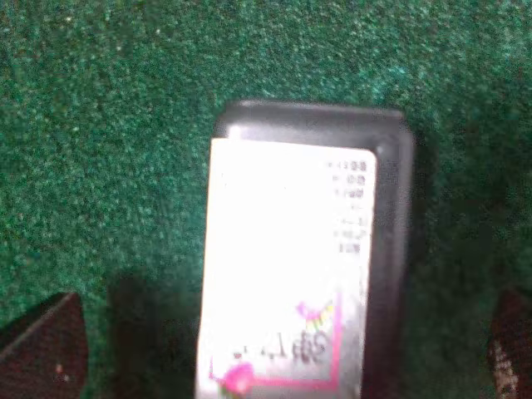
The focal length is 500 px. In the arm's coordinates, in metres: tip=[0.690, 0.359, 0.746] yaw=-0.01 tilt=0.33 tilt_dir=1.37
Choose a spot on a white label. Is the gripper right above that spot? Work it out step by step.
White label: pixel (291, 209)
Going straight down, the gripper lands at: (284, 325)
Error right in the picture ≈ 0.000 m
Error up in the picture ≈ 0.030 m
Picture right, in the arm's axes = (cos(yaw), sin(yaw)) = (cos(-0.01), sin(-0.01)) = (1.000, -0.010)
Picture up, in the arm's axes = (-sin(yaw), cos(yaw)) = (0.010, 1.000)
Move = error right × picture right + error up × picture up = 0.000 × (1.000, -0.010) + 0.030 × (0.010, 1.000) = (0.000, 0.030) m
New position = tip + move = (0.690, 0.359) + (0.000, 0.030) = (0.690, 0.389) m
Distance to move = √(0.000² + 0.030²) = 0.030 m
Lined up (within 0.02 m)? 0.030 ≥ 0.02, so no
